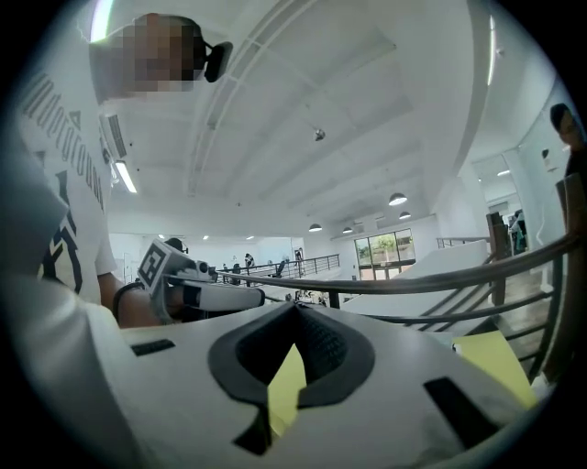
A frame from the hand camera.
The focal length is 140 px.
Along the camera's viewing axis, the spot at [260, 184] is 4.22 m out.
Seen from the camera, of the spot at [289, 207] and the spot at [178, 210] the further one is the spot at [289, 207].
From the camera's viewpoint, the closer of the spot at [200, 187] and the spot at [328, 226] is the spot at [200, 187].
